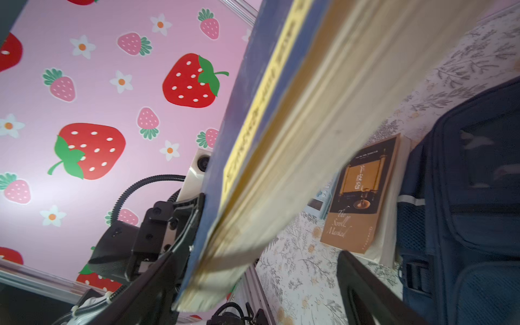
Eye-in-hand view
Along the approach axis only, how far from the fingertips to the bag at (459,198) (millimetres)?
102 millimetres ahead.
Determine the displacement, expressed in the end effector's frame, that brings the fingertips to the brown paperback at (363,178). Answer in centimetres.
It's 21.3 centimetres to the right, 10.7 centimetres down and 23.8 centimetres forward in the gripper's frame.
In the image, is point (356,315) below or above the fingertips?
In the image, point (356,315) is below the fingertips.
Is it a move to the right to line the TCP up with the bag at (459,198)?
Yes
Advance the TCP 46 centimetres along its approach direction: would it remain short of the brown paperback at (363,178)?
No
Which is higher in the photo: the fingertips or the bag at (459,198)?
In the photo, the bag at (459,198) appears higher than the fingertips.
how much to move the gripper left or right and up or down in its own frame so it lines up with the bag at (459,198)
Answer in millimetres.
The sideways and vertical offset from the gripper's axis to the bag at (459,198) is 234 millimetres to the right and 44 millimetres down.
